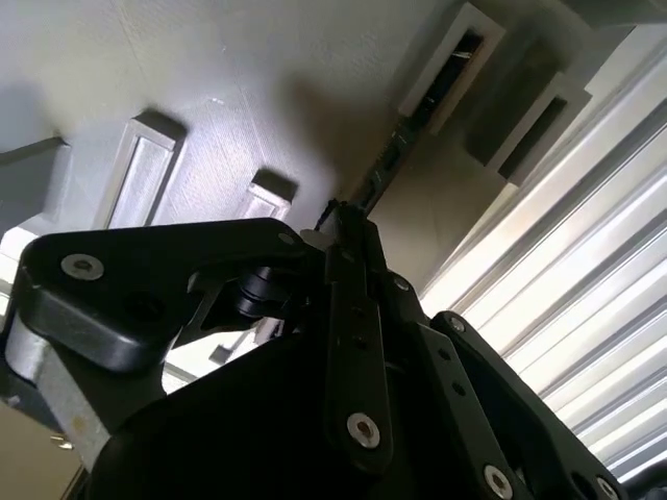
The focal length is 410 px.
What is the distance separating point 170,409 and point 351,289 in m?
0.049

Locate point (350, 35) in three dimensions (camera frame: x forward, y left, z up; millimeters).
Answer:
(141, -6, 73)

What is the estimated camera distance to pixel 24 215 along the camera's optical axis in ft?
0.524

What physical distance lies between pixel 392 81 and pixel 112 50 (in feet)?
0.325

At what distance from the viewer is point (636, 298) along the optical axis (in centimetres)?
19.9

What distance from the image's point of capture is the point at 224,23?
0.139m

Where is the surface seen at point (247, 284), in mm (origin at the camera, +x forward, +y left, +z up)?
(104, 21, -9)

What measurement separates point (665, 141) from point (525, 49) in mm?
75

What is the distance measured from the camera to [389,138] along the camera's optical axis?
0.157 m

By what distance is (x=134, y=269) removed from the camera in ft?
0.251

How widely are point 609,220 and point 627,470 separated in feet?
0.607

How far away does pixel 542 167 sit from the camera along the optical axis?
6.66 inches

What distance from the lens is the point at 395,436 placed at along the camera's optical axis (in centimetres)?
7.1

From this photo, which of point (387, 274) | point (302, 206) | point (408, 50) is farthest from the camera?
point (302, 206)

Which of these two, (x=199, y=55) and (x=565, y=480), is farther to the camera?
(x=199, y=55)

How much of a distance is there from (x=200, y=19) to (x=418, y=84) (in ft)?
0.256

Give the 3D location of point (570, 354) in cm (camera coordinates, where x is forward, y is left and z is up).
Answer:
(21.6, -12.6, -5.6)

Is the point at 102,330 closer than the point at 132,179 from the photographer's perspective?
Yes

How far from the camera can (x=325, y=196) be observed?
0.167 metres

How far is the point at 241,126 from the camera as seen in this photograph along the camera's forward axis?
154mm

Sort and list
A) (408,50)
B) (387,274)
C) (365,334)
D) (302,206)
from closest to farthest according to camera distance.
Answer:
(365,334) < (387,274) < (408,50) < (302,206)

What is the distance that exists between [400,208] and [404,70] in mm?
53
